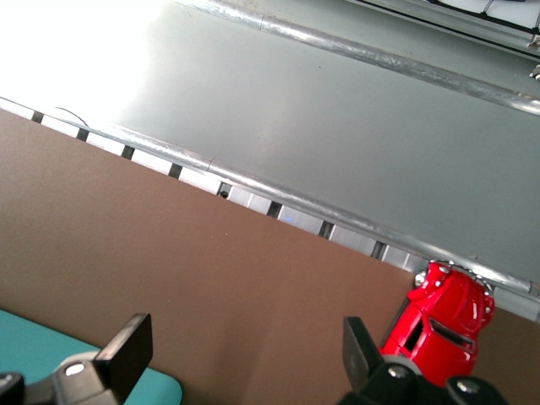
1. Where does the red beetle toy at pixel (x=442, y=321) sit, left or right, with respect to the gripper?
right
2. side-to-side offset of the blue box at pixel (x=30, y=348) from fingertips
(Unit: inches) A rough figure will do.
left by 6 inches
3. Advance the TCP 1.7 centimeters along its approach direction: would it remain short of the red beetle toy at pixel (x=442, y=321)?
yes
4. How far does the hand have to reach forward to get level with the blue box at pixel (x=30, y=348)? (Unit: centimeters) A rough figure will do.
about 4 centimeters
